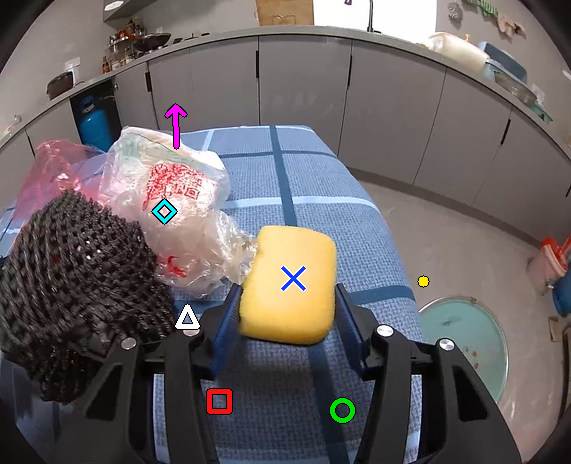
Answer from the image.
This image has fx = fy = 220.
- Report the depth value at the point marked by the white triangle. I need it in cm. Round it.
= 13
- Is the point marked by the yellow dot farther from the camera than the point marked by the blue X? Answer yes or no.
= Yes.
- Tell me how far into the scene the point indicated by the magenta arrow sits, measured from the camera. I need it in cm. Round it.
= 108
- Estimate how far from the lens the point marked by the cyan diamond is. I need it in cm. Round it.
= 11
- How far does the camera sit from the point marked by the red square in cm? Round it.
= 9
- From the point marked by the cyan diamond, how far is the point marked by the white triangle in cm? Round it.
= 7
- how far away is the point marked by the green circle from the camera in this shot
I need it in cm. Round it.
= 9
